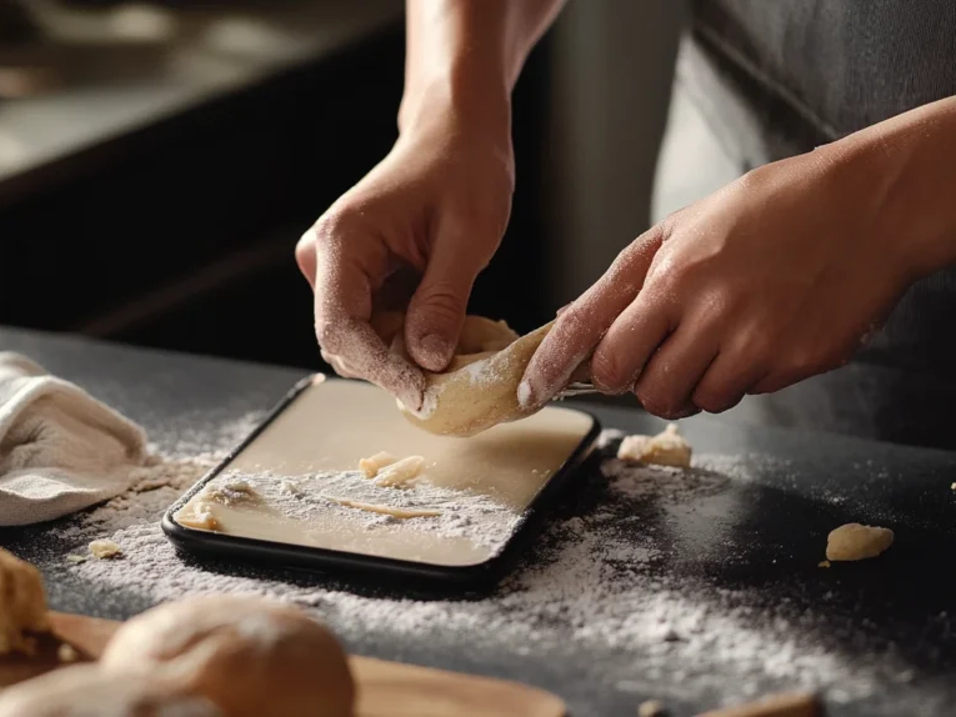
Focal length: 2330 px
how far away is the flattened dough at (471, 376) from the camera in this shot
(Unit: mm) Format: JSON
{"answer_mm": 1113}
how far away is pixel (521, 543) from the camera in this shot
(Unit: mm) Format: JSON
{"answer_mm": 1045}
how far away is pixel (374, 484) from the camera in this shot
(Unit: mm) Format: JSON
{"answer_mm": 1107}
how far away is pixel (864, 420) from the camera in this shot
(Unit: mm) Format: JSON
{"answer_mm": 1300}
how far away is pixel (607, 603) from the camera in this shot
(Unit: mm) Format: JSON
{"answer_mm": 1004}
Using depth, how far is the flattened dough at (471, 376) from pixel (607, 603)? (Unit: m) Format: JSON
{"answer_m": 0.155}
